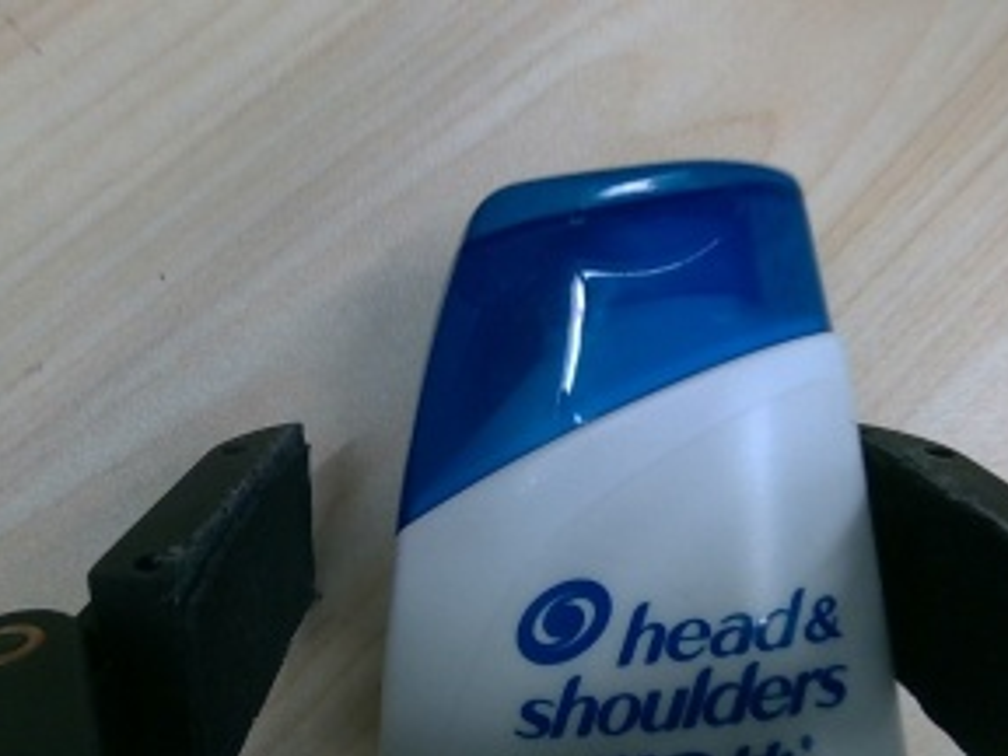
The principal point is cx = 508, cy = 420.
Report the vector from the camera to the bottle as three numbers in centimetres, with axes x right, y down, z forward. (1.3, 2.5, 7.4)
